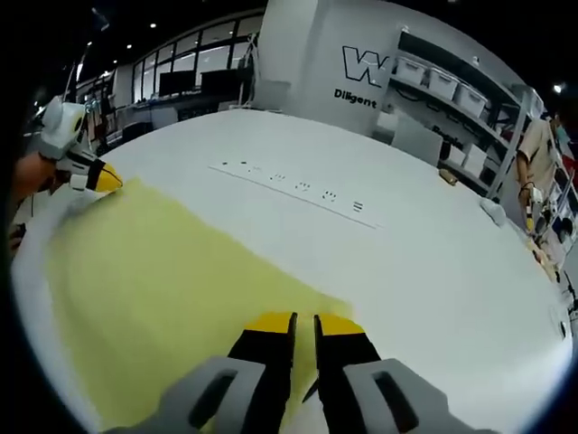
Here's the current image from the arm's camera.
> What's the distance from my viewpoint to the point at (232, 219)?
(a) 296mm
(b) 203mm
b
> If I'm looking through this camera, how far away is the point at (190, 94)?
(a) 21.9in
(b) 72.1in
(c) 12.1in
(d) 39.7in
b
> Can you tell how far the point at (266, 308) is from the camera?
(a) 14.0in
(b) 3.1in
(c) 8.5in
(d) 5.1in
d
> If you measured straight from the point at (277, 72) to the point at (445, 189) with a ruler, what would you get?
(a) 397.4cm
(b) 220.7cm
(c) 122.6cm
b
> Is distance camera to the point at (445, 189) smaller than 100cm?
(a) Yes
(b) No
a
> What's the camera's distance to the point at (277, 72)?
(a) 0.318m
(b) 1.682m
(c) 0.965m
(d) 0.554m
b
